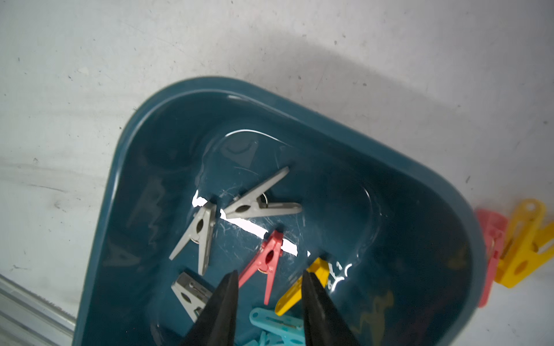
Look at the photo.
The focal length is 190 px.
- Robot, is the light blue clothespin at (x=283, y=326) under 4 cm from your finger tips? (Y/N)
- N
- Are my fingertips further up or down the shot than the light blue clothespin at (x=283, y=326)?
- up
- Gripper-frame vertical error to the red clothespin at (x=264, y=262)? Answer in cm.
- 3.5 cm down
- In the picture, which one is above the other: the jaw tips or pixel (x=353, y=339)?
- the jaw tips
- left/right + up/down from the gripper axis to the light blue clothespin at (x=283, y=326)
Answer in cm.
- 1.0 cm to the right, then 8.5 cm down
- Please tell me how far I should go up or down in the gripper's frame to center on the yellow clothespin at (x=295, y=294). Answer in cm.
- 5.9 cm down
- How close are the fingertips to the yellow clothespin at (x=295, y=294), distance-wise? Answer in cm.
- 7.1 cm
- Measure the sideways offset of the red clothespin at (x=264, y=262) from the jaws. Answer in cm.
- 0.6 cm to the left
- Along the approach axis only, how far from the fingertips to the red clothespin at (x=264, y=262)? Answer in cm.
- 4.1 cm
